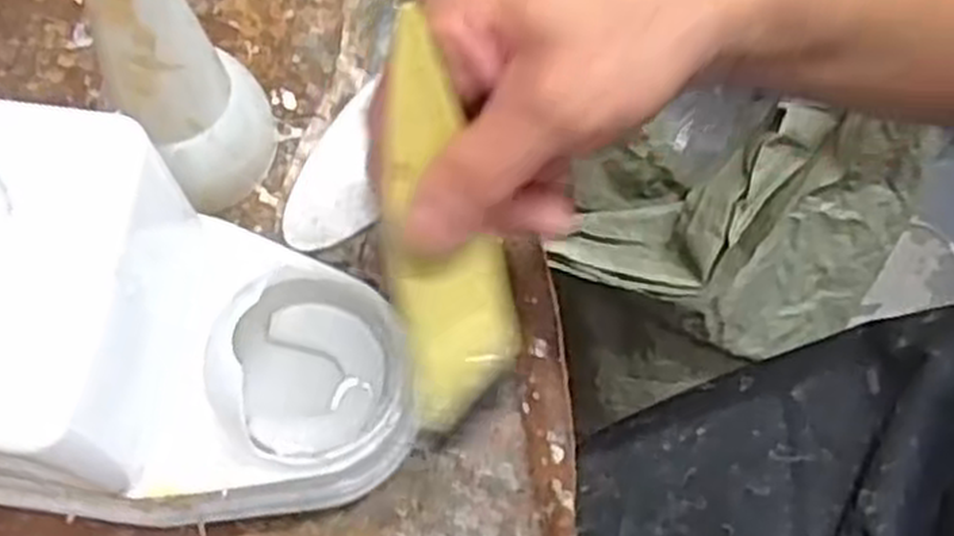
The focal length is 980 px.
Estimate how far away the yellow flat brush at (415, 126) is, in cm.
29.9
